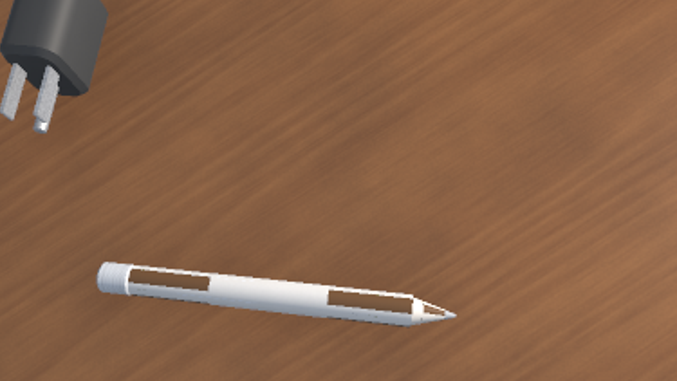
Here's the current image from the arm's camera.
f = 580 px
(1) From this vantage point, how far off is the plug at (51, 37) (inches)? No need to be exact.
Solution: 7 in or so.
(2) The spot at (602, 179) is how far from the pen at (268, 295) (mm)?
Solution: Roughly 113 mm.
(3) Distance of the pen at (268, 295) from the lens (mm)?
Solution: Its depth is about 179 mm.
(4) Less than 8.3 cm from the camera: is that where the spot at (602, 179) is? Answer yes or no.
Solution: no
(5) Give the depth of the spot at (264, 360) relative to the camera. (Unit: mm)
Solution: The depth is 182 mm.
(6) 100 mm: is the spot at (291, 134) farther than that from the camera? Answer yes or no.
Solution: yes
